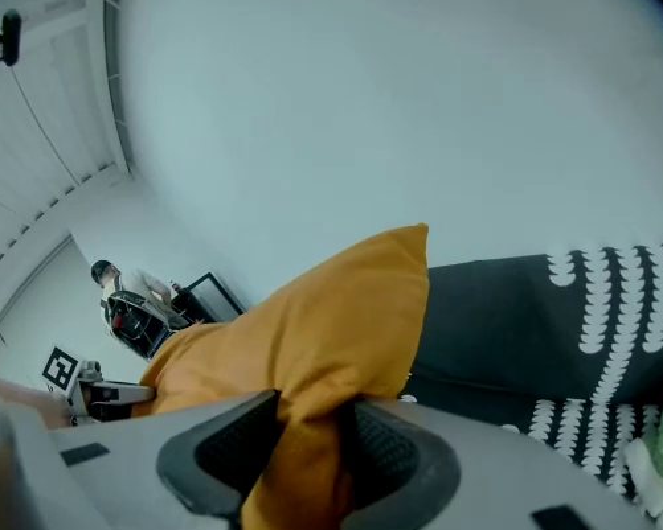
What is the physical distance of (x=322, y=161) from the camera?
0.477 meters

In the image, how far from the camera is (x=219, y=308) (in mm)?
1800

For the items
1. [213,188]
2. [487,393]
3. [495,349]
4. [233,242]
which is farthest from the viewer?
[233,242]

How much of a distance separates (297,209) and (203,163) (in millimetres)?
578

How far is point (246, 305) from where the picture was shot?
1625mm

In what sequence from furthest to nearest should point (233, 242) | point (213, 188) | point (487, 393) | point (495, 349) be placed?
point (233, 242), point (213, 188), point (495, 349), point (487, 393)

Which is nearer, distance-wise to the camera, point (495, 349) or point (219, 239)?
point (495, 349)

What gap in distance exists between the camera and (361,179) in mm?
445

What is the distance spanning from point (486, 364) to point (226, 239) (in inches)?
48.71

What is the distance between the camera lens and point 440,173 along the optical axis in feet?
1.116

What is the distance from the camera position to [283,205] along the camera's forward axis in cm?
64.5

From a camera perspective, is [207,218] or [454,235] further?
[207,218]

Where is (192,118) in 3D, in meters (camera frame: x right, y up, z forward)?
(-0.559, 0.636, 0.636)

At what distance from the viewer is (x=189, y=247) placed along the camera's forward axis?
1.791 meters

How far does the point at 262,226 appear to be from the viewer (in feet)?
2.582

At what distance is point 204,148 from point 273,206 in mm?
452

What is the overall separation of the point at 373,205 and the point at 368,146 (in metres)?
0.133

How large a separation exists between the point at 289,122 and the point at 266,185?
23.5 centimetres

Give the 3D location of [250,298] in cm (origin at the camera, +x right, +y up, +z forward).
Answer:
(-61.1, -24.5, 142.2)

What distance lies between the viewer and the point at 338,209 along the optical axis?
0.533 metres

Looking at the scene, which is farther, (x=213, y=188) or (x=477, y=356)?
(x=213, y=188)

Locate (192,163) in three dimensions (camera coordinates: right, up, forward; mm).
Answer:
(-676, 529, 822)

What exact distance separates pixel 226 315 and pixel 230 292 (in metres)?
0.311
